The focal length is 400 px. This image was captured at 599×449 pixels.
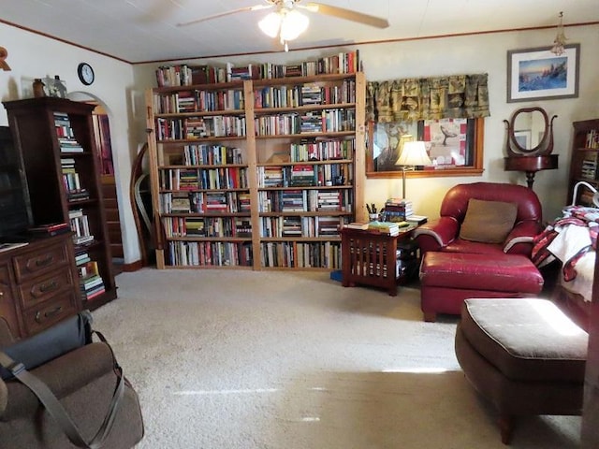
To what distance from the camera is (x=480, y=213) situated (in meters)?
3.54

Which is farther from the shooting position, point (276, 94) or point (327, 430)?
point (276, 94)

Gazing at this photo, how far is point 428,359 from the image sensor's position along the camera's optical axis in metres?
2.33

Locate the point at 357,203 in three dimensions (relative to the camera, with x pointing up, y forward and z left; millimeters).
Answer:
(219, 4121, -598)

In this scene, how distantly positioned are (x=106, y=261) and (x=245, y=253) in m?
1.42

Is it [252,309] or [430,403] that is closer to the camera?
[430,403]

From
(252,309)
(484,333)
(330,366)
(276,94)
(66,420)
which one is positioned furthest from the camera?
(276,94)

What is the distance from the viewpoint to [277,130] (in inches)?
167

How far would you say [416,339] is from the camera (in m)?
2.60

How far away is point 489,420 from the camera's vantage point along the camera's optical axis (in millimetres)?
1792

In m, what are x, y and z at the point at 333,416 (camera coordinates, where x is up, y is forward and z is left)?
(-0.91, 1.88, -0.16)

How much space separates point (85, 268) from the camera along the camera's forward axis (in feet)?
11.3

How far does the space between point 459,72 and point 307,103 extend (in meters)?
1.54

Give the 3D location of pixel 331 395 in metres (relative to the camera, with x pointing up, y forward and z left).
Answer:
(-0.88, 2.04, -0.17)

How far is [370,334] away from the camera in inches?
106

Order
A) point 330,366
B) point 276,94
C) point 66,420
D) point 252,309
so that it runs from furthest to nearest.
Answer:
1. point 276,94
2. point 252,309
3. point 330,366
4. point 66,420

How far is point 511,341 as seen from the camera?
5.46 ft

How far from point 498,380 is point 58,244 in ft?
9.57

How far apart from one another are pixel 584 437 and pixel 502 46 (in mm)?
3746

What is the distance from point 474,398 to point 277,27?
7.38 feet

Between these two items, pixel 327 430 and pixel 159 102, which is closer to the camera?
pixel 327 430

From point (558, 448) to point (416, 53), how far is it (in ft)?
11.7

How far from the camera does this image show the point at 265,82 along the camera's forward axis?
414 cm
